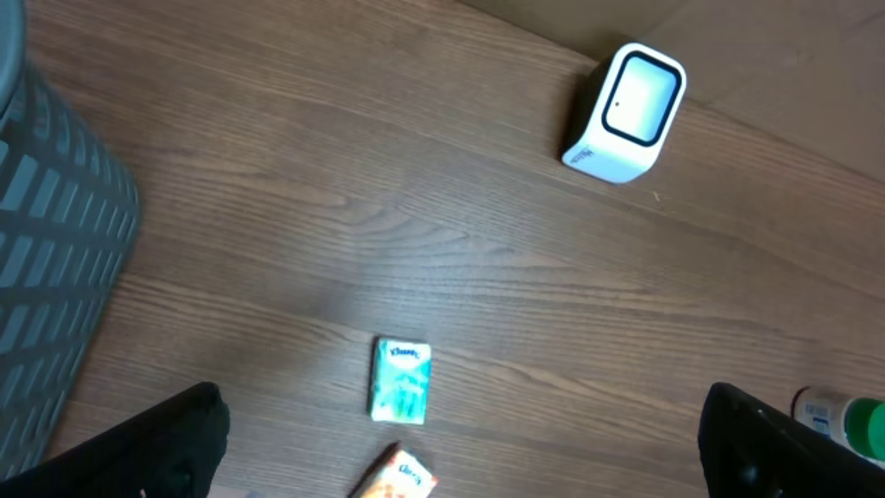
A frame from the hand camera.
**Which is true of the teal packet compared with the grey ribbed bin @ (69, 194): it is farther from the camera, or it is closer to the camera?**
Farther.

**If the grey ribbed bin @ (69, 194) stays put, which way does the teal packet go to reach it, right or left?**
Left.

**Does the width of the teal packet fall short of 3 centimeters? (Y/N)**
N.

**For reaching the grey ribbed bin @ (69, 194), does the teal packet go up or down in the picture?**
Up.

